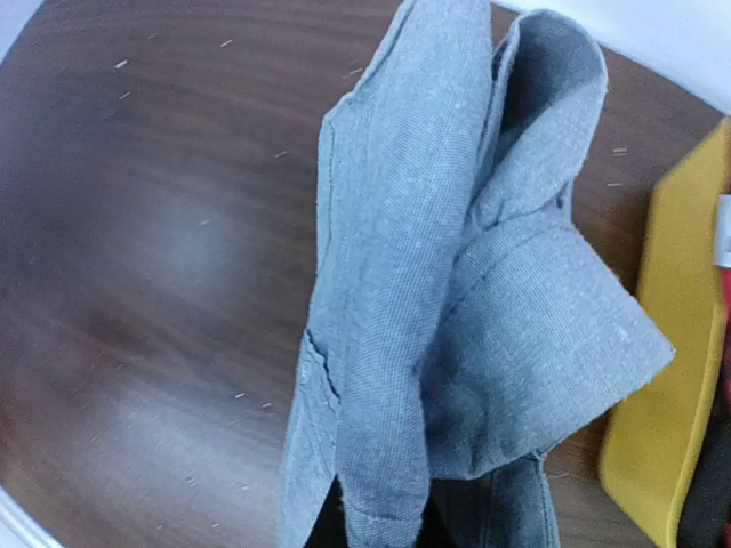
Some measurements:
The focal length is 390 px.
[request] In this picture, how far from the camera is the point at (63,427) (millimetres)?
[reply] 272 millimeters.
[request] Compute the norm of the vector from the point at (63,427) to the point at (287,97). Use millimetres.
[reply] 378 millimeters.
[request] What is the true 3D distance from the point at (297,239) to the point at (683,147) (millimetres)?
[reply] 362 millimeters.
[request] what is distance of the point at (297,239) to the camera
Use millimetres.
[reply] 281 millimeters.
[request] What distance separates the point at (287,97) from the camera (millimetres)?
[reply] 302 millimeters.
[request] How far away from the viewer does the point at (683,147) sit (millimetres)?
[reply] 270 millimeters.
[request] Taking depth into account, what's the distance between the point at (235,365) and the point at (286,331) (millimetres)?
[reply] 48 millimeters.
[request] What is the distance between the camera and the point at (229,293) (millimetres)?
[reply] 279 millimeters.
